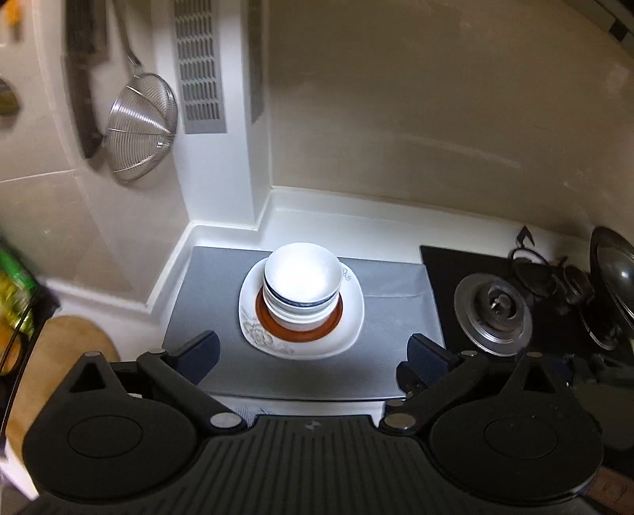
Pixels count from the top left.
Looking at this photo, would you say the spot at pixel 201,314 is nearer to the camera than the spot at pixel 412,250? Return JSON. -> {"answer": true}
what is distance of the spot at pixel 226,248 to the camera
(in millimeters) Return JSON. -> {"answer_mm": 598}
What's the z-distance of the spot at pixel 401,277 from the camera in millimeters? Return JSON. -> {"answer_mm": 583}
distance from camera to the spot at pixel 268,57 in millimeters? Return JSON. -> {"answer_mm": 451}
